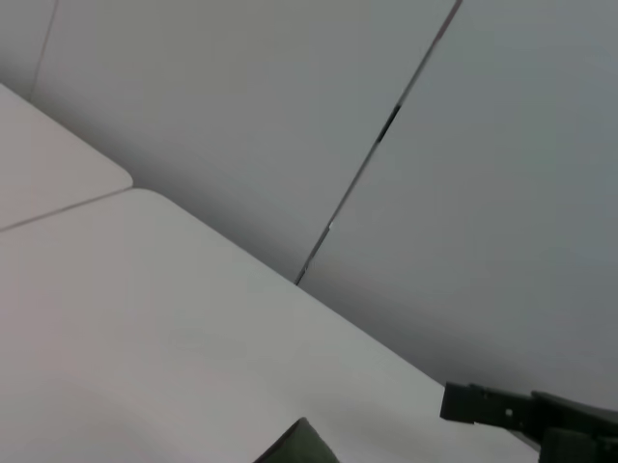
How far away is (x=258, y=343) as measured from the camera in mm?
507

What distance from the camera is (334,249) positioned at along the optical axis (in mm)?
643

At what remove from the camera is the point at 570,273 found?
567 mm

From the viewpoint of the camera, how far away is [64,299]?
447 millimetres

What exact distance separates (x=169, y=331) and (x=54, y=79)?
1.281 ft

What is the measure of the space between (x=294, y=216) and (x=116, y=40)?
10.83 inches

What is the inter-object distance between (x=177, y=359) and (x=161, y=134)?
0.313 meters

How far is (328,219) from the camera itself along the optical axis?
634 mm

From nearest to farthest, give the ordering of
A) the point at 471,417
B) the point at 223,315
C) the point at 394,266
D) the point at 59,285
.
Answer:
1. the point at 471,417
2. the point at 59,285
3. the point at 223,315
4. the point at 394,266

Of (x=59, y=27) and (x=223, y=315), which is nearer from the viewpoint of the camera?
(x=223, y=315)

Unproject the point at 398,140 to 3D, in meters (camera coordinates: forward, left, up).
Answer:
(0.581, -0.094, 0.094)

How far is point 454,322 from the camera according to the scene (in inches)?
24.56

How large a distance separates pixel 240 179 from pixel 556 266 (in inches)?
13.28

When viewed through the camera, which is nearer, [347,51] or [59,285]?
[59,285]

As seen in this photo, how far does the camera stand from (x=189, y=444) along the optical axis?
15.37 inches

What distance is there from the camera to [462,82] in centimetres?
54.5

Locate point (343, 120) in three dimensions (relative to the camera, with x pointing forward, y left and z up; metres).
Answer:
(0.594, -0.041, 0.117)

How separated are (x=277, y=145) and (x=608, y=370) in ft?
1.321

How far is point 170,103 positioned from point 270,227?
17.7 cm

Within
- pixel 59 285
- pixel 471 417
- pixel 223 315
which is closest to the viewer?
pixel 471 417

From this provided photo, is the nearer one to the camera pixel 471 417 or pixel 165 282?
pixel 471 417

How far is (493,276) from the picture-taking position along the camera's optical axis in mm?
593

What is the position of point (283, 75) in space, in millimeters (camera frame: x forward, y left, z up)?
(602, 20, 163)
